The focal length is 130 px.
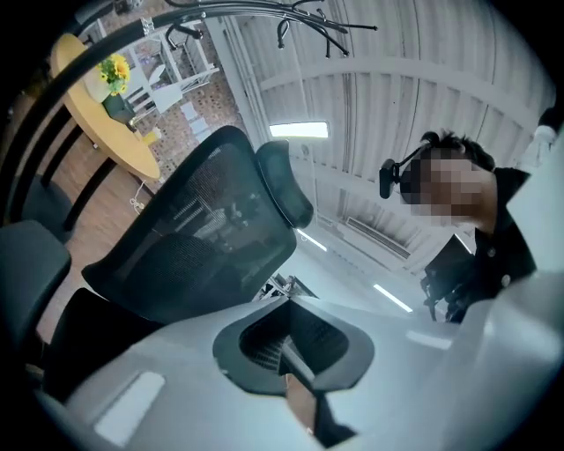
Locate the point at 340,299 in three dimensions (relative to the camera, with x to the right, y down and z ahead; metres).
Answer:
(1.635, 2.091, 3.438)

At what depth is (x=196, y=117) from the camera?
1.633 m

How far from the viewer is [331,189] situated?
8.584 ft

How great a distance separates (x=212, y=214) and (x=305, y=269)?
406.7 centimetres

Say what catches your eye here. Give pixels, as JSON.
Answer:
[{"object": "mesh backrest", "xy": [198, 230]}]

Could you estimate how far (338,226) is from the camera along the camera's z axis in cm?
270.8

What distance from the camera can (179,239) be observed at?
0.249 metres

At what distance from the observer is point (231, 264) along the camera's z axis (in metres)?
0.367

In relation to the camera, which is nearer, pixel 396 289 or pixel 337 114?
pixel 337 114

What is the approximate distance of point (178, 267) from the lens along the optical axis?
0.253 m

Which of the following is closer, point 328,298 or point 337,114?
point 337,114

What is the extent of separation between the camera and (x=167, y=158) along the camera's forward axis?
1.658 meters

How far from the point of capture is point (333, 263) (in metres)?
3.973

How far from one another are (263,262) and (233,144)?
0.381m

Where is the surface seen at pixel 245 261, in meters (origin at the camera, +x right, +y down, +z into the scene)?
(-0.123, 0.107, 0.404)

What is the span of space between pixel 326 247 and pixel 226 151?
383.4 centimetres

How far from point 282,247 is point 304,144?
184.8cm

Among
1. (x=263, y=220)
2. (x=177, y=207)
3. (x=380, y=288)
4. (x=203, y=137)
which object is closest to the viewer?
(x=177, y=207)
